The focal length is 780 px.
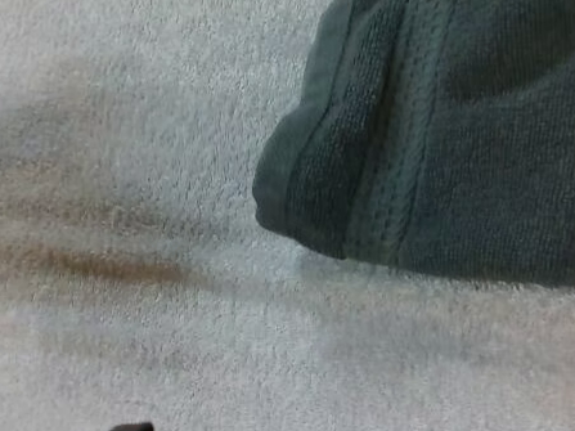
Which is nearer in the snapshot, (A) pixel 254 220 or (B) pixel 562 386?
(B) pixel 562 386

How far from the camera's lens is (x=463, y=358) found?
35.5cm

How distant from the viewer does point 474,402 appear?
13.67 inches

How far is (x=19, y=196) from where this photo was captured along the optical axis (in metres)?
0.56

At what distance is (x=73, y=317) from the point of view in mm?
505

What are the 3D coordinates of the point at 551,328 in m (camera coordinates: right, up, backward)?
(0.115, -0.049, -0.335)

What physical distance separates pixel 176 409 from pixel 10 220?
0.20 metres

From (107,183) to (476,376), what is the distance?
0.28m

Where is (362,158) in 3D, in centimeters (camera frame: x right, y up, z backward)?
(3.6, 2.8, -38.1)

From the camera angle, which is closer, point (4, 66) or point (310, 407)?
point (310, 407)

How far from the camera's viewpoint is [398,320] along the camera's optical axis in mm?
377

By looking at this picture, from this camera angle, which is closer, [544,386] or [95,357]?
[544,386]

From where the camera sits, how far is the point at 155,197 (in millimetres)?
488

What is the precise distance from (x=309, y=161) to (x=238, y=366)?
0.396ft

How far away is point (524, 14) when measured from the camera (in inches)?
13.71

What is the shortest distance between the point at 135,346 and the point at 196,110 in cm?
14.7

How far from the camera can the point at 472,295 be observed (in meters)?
0.36

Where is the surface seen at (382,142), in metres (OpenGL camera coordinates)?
(0.046, 0.036, -0.380)

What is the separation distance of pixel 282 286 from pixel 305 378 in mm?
52

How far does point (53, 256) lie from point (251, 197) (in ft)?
0.52

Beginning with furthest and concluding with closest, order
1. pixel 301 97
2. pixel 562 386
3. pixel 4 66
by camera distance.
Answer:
pixel 4 66 > pixel 301 97 > pixel 562 386

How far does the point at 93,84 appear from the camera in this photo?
0.54 metres

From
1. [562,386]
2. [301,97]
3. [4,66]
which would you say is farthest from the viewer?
[4,66]
